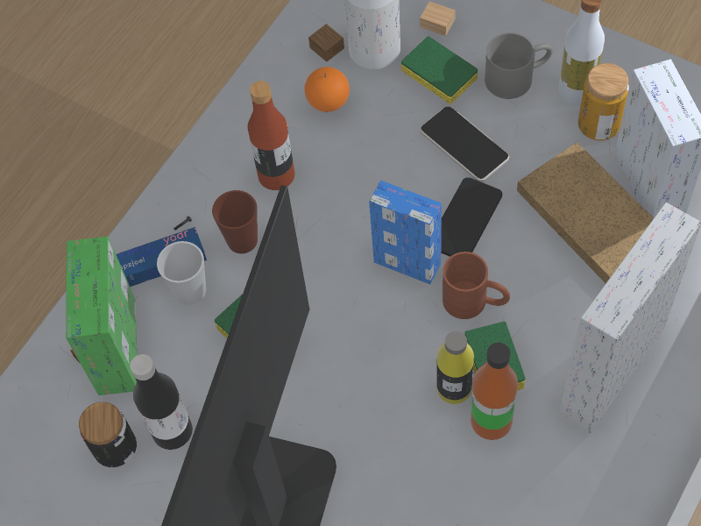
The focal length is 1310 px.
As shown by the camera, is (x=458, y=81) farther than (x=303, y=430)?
Yes

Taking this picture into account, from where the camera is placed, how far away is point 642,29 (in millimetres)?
3118

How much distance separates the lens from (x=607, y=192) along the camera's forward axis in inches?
80.06

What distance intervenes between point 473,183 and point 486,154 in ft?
0.193

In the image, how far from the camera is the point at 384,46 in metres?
2.161

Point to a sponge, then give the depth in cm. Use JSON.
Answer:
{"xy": [439, 69], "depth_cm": 216.8}

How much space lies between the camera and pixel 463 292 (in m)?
1.897

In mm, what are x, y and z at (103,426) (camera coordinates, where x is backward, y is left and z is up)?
(-1811, 341, -226)

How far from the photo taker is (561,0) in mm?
3173

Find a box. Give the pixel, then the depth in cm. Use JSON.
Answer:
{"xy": [660, 138], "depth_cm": 188.3}

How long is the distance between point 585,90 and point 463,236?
29.6 cm

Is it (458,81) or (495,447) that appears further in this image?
(458,81)

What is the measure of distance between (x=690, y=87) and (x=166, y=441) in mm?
1026

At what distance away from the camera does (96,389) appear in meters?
1.926

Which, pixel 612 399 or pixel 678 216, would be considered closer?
pixel 678 216

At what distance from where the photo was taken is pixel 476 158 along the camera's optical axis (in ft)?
6.894

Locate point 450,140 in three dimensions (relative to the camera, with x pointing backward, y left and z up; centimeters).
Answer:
(-212.0, -16.2, 19.8)

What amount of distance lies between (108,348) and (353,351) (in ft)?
1.213

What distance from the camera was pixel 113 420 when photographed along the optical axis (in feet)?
5.953
